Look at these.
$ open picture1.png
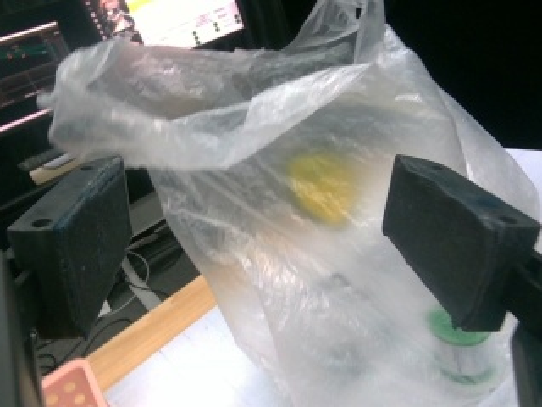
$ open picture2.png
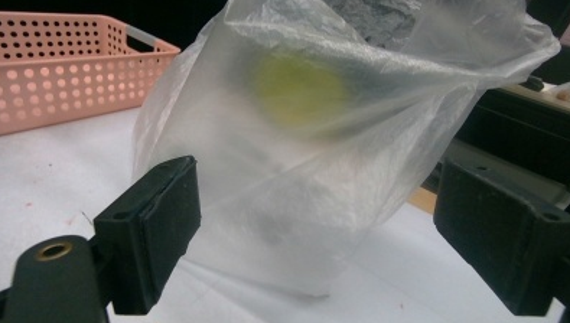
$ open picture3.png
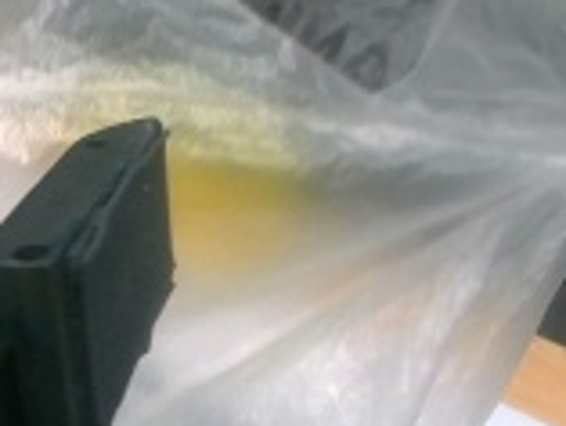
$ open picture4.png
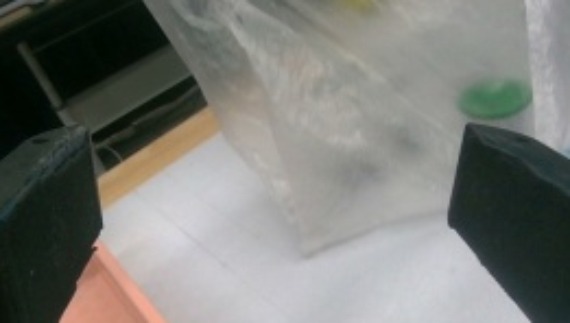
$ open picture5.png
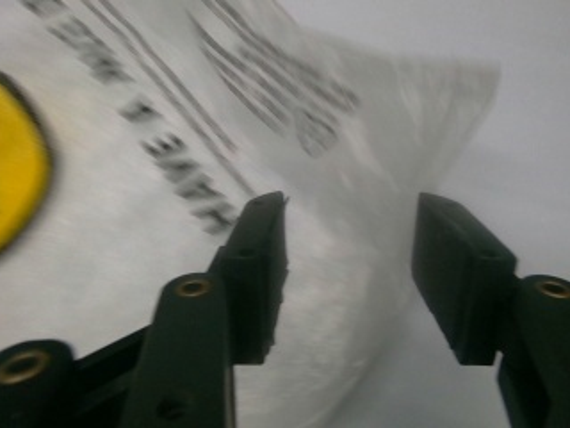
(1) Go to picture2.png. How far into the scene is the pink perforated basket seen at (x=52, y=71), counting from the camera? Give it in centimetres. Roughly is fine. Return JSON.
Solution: {"answer_cm": 36}
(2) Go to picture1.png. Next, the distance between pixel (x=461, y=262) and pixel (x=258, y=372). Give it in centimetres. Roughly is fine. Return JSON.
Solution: {"answer_cm": 30}
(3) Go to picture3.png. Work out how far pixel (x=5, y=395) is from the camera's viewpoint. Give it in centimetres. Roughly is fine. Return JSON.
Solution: {"answer_cm": 7}
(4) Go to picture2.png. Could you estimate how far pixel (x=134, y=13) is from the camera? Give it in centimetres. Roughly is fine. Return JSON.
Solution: {"answer_cm": 129}
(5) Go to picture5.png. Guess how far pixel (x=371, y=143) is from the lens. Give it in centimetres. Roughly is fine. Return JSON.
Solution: {"answer_cm": 17}
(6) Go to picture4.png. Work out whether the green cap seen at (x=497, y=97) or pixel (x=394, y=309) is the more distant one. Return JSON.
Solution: {"answer": "green cap seen at (x=497, y=97)"}
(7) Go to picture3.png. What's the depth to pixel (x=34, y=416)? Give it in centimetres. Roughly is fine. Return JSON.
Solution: {"answer_cm": 8}
